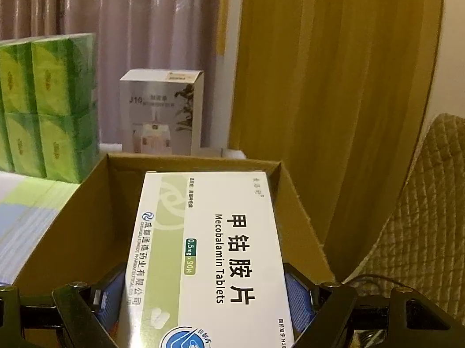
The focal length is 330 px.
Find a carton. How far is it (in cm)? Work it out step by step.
Pixel: (159, 103)
Edge pixels: (120, 111), (202, 113)
Apparent span = √((202 - 120)² + (113 - 111)²) = 82 px
Physical span ≈ 14.5 cm
Depth = focal length × physical span / apparent span = 330 × 14.5 / 82 = 58.4 cm
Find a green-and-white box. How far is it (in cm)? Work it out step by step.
Pixel: (206, 283)
Edge pixels: (127, 268), (282, 270)
Apparent span = √((282 - 127)² + (270 - 268)²) = 155 px
Physical span ≈ 6.2 cm
Depth = focal length × physical span / apparent span = 330 × 6.2 / 155 = 13.2 cm
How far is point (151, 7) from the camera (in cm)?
130.6
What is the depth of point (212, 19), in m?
1.331
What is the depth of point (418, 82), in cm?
65.4
